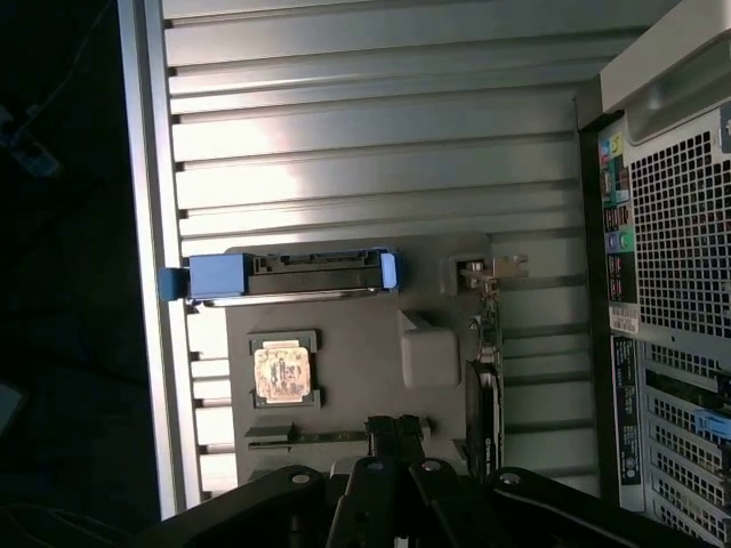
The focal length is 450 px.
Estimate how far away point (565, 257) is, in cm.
36.6
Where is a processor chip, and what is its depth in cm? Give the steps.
Location: (280, 362)
Edges: (281, 341), (284, 402)
Span in pixels = √((284 − 281)² + (402 − 341)²) = 61 px
Actual span ≈ 4.8 cm
Distance = focal length × actual span / span in pixels = 450 × 4.8 / 61 = 35.4 cm
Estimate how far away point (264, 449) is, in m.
0.365
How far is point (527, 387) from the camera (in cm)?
37.0
